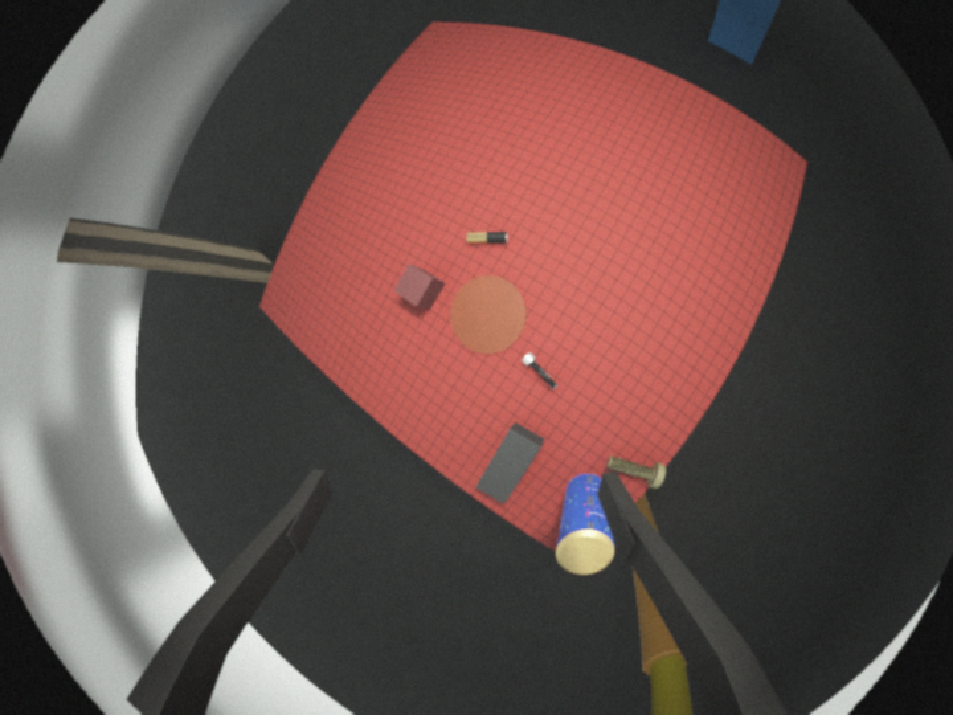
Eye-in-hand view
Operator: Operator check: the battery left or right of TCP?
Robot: Right
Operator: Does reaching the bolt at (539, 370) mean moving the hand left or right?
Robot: Right
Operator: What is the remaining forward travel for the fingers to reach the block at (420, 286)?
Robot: 28.9 cm
